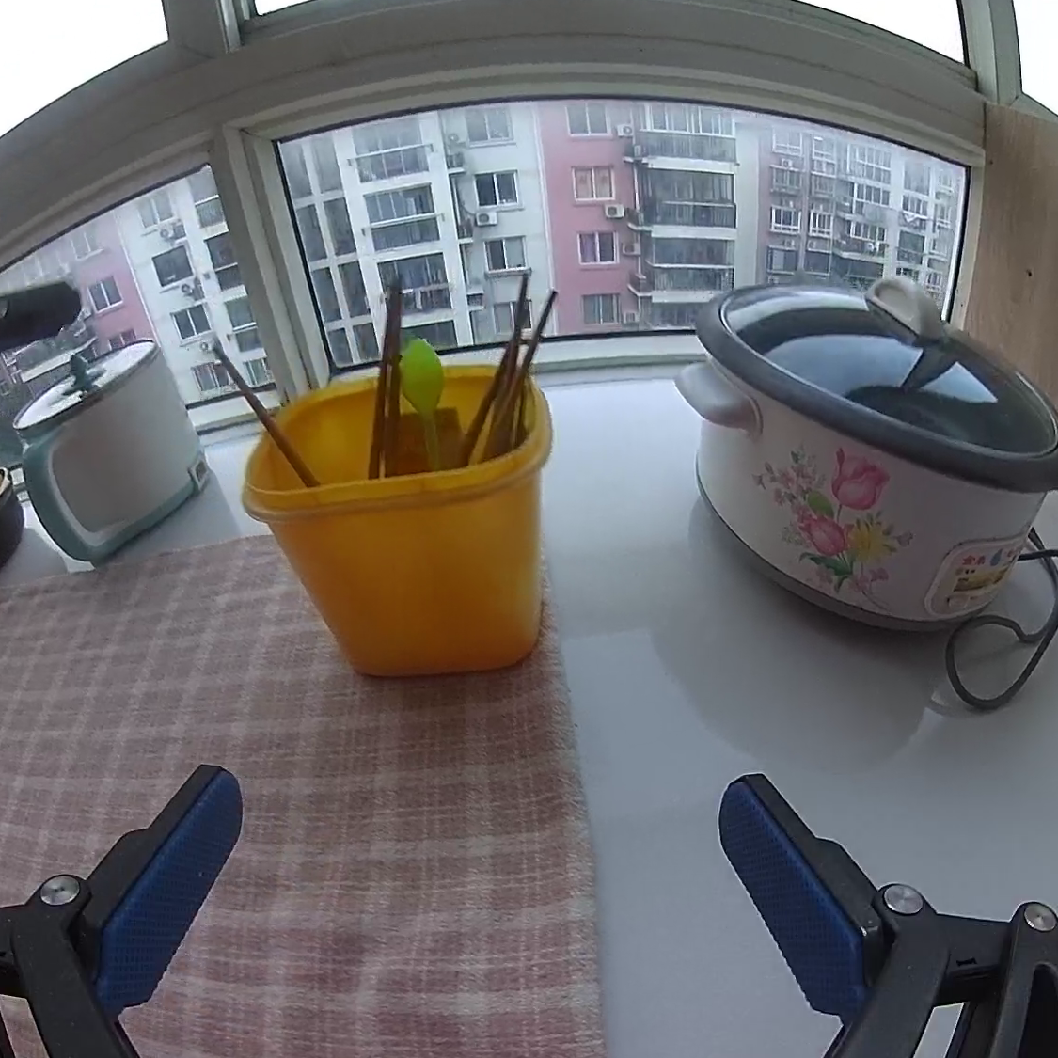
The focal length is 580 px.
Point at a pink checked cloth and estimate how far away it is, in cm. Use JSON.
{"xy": [379, 990], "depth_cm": 21.2}
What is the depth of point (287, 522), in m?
0.241
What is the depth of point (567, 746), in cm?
28.7
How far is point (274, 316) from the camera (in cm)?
51.3
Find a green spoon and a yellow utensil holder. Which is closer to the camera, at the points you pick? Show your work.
Green spoon: pixel (421, 371), depth ~ 29.6 cm
Yellow utensil holder: pixel (421, 570), depth ~ 26.3 cm
Comparison: 26.3 < 29.6
Answer: yellow utensil holder
